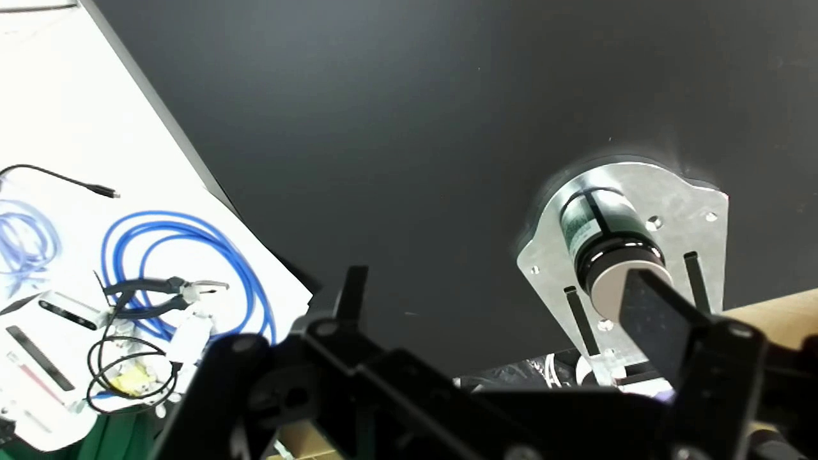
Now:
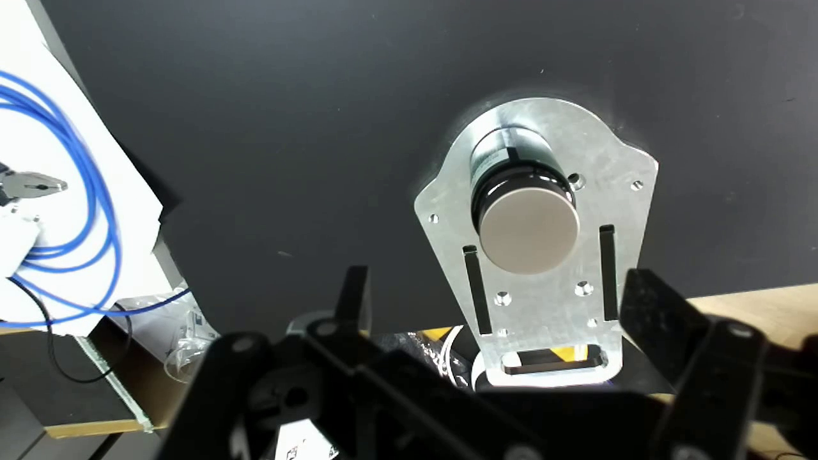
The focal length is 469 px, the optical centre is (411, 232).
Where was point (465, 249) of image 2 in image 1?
[566, 290]
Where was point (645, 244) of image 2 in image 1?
[728, 262]
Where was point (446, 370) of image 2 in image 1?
[552, 378]
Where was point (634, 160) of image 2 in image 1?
[705, 197]
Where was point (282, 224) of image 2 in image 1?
[405, 291]
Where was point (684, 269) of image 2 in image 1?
[770, 274]
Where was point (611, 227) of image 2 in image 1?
[694, 253]
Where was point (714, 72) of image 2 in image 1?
[766, 112]
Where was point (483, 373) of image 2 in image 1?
[587, 376]
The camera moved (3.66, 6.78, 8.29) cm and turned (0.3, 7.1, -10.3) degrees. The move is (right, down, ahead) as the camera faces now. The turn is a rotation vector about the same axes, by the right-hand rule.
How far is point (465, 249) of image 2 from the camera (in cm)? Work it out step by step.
Match in image 1: (566, 290)
Lens distortion: small
With the camera's turn undone = (566, 290) rotated by (-0.3, -7.1, 10.3) degrees = (492, 312)
Parallax in y = 312 − 249 = 63 px
Pixels from centre = 312 − 232 = 80 px
Depth = (focal length × move down − pixels from centre × move ahead) / parallax = (469 × 6.78 − 80 × 8.29) / 63 = (3179.82 − 663.2) / 63 = 2516.62 / 63 = 39.9 cm
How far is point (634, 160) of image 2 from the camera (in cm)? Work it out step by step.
Match in image 1: (705, 197)
Lens distortion: small
With the camera's turn undone = (705, 197) rotated by (-0.3, -7.1, 10.3) degrees = (631, 246)
Parallax in y = 246 − 160 = 86 px
Pixels from centre = 246 − 232 = 14 px
Depth = (focal length × move down − pixels from centre × move ahead) / parallax = (469 × 6.78 − 14 × 8.29) / 86 = (3179.82 − 116.06) / 86 = 3063.76 / 86 = 35.6 cm
